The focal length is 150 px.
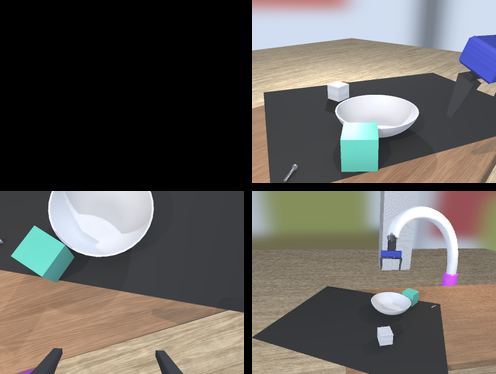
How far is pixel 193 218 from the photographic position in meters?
0.290

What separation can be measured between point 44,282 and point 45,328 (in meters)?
0.077

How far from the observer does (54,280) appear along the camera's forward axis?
244mm

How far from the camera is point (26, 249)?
206 millimetres

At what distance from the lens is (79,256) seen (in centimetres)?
26.5

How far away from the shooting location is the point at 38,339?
241 mm

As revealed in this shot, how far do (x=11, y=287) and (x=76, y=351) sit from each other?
0.507 feet

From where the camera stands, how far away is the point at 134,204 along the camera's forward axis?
10.65 inches

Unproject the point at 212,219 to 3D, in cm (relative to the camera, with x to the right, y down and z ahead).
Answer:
(16.3, -11.5, 29.2)

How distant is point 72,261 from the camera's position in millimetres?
263

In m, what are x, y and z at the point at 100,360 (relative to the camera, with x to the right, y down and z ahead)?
(-0.118, 0.415, 0.810)

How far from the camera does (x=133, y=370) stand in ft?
2.672

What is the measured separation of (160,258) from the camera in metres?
0.274

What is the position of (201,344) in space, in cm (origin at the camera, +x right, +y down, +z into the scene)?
(42.3, 33.5, 85.9)
